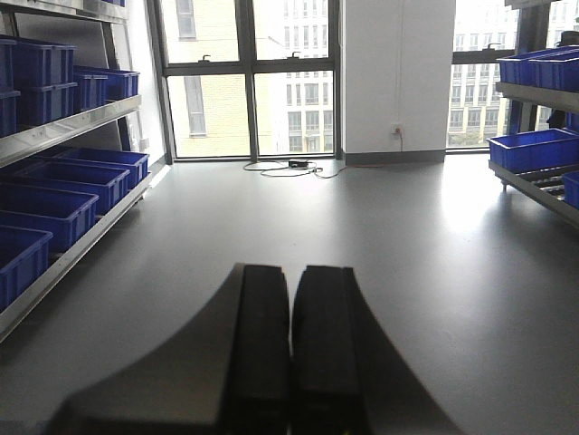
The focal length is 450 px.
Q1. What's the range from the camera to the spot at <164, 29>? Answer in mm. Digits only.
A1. 3695

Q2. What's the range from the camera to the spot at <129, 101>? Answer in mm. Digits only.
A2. 2625

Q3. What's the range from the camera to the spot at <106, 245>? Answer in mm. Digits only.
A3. 2387

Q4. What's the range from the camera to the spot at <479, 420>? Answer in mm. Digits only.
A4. 1206

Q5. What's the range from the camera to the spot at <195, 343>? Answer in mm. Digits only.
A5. 83

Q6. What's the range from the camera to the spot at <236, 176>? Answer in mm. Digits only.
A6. 3548

